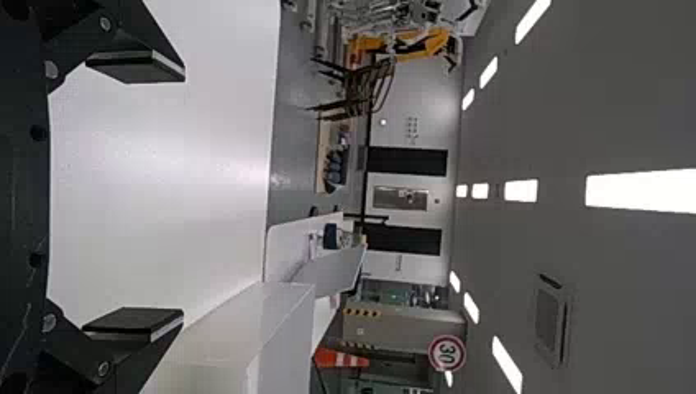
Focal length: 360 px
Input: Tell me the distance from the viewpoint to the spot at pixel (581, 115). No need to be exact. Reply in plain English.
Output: 11 ft, roughly.
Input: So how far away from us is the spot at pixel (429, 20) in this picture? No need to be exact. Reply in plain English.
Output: Depth: 12 ft.
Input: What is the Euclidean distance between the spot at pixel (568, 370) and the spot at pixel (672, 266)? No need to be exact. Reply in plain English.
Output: Roughly 5 ft.
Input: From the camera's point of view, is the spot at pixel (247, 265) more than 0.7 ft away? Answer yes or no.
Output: yes
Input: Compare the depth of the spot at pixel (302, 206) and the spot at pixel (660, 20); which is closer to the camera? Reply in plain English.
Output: The nearer one is the spot at pixel (660, 20).
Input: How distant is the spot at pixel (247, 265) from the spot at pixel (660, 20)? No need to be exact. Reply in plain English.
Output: About 11 ft.
